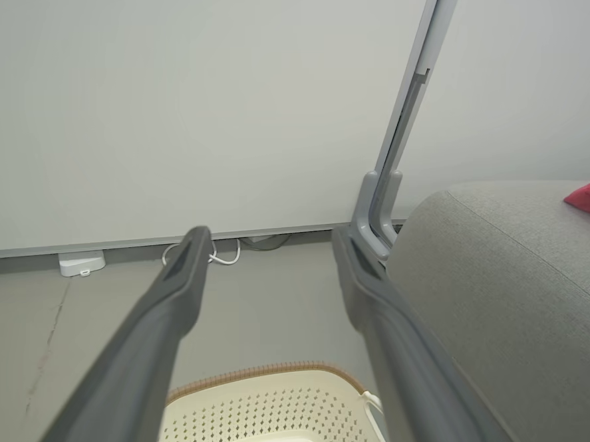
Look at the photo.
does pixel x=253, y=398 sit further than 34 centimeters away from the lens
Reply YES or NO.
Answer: YES.
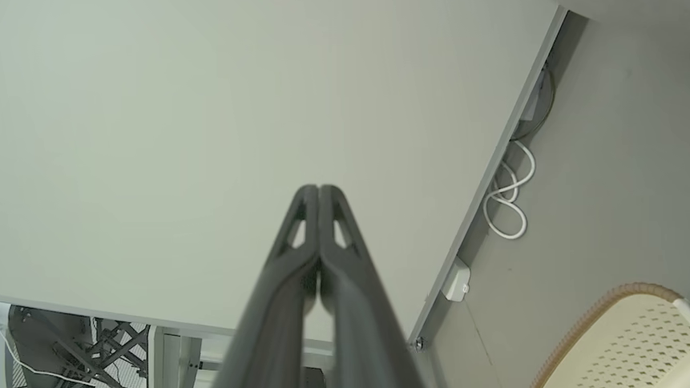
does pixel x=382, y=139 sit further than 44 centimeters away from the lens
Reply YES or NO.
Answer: YES.
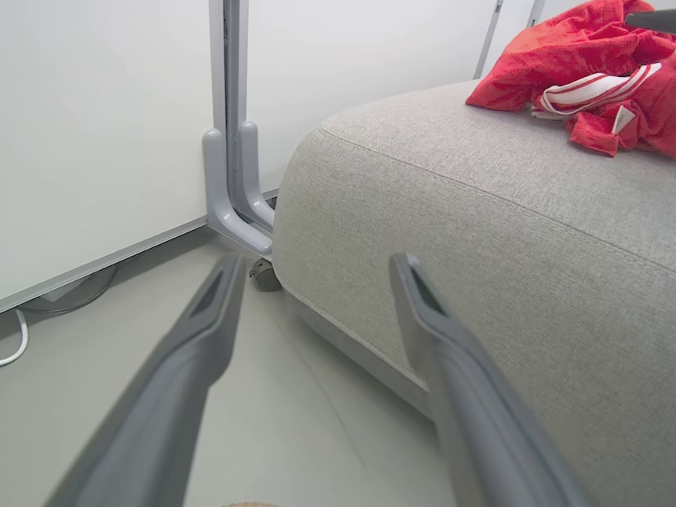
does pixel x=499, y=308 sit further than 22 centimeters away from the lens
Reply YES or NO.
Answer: YES.
